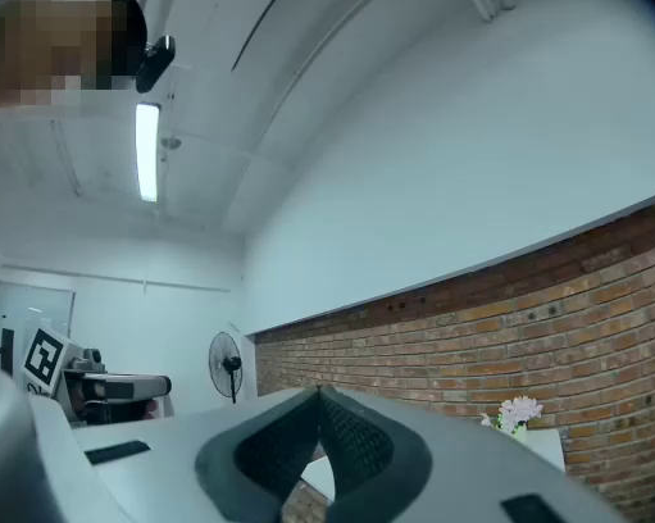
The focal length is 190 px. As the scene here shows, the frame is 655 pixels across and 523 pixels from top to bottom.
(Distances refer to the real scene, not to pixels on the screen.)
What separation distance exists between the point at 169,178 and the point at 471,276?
3033mm

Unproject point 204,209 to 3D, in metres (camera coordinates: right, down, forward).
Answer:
(-1.790, -0.813, 2.566)

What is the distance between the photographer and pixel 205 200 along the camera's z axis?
241.5 cm

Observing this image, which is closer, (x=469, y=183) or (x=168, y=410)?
(x=469, y=183)

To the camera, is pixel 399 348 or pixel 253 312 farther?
pixel 253 312

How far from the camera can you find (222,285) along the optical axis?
2.739 meters

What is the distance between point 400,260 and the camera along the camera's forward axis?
880 mm

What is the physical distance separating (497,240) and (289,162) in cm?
207.6

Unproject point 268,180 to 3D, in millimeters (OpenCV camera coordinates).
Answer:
(-686, -979, 2206)

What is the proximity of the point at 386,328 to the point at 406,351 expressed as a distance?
17.3cm

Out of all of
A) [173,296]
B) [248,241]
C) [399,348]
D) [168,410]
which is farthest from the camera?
[248,241]

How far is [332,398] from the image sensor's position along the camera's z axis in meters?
0.087

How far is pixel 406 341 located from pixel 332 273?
60.9 centimetres

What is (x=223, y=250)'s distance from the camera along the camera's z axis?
2.987 metres

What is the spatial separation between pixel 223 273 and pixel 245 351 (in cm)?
126.3

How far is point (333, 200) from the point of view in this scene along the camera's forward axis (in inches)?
54.49

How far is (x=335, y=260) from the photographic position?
4.091ft

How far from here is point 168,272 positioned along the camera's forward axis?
7.625 ft

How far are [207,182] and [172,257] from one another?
1.245 meters

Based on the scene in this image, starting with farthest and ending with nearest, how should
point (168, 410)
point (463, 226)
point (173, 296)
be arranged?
point (173, 296)
point (168, 410)
point (463, 226)

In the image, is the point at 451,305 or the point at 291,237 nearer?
the point at 451,305

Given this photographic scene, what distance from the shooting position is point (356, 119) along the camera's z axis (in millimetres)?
1359

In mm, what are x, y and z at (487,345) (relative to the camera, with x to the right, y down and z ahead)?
(659, 316, 612)
